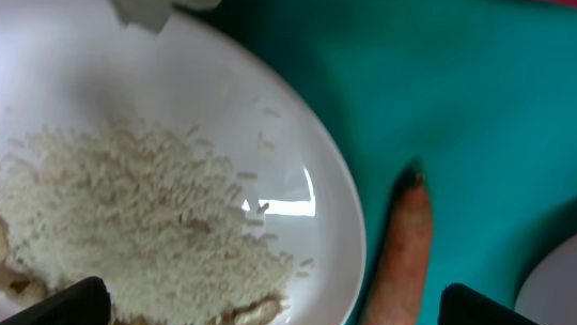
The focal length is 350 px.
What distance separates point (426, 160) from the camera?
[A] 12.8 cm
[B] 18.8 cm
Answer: [A]
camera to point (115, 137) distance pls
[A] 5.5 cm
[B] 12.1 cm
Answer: [B]
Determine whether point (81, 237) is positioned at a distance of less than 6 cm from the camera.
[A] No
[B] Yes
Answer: [A]
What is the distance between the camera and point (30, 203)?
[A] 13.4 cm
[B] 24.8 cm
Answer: [A]
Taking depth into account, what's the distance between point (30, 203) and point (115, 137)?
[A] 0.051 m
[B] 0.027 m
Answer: [A]
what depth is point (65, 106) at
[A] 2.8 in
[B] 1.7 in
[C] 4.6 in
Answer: [C]
